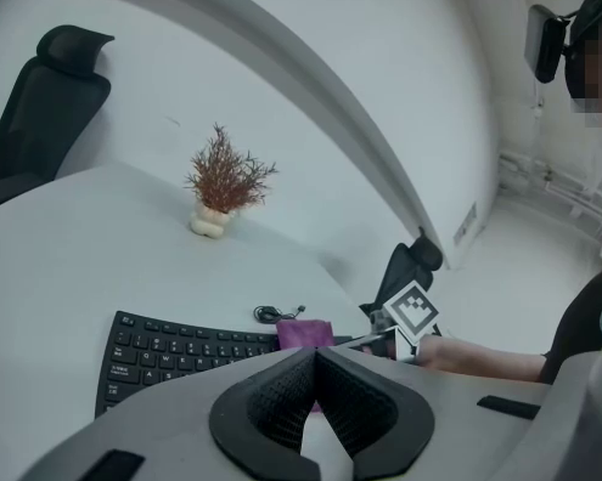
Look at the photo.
Locate a small dried plant with one point.
=> (224,181)
